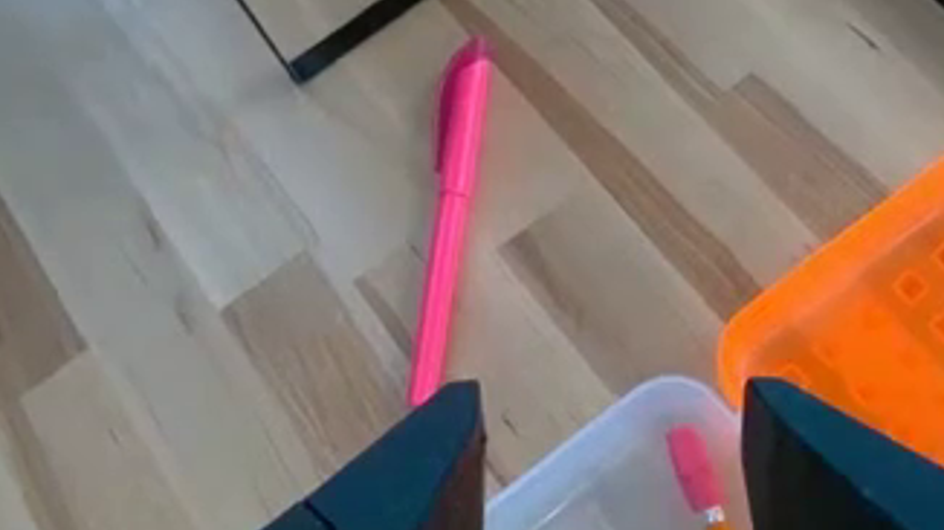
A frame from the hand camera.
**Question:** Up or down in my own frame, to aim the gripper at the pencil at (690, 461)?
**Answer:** Down.

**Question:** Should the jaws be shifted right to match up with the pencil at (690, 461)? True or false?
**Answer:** True.

